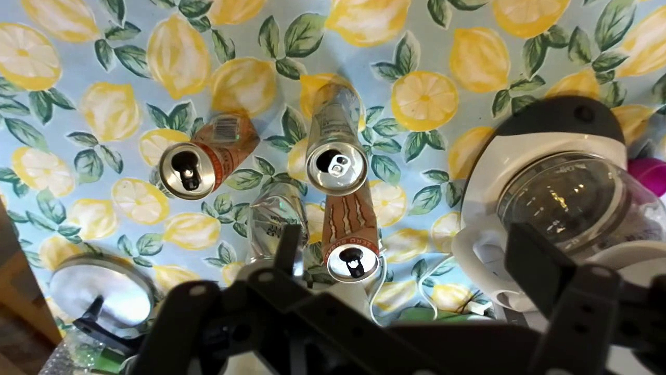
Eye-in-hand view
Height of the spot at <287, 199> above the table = 4 cm
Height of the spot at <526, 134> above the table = 4 cm
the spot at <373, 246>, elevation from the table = 14 cm
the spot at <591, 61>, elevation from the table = 0 cm
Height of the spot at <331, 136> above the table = 15 cm
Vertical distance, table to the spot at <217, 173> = 14 cm
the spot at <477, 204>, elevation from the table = 4 cm
